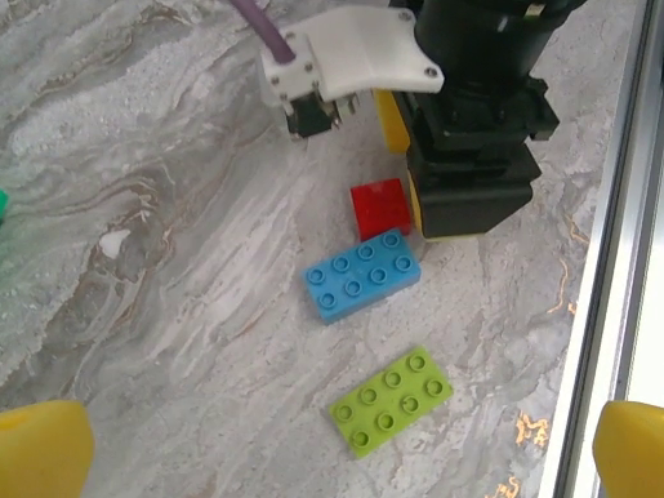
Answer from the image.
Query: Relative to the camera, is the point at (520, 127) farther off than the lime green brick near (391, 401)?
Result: nope
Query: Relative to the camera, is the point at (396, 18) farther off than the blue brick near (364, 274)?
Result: nope
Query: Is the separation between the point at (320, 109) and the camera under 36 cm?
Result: yep
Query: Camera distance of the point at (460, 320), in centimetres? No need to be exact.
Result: 30 cm
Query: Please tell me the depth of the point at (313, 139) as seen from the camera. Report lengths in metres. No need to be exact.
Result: 0.35 m
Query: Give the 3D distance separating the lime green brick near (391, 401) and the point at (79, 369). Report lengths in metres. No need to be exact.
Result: 0.19 m
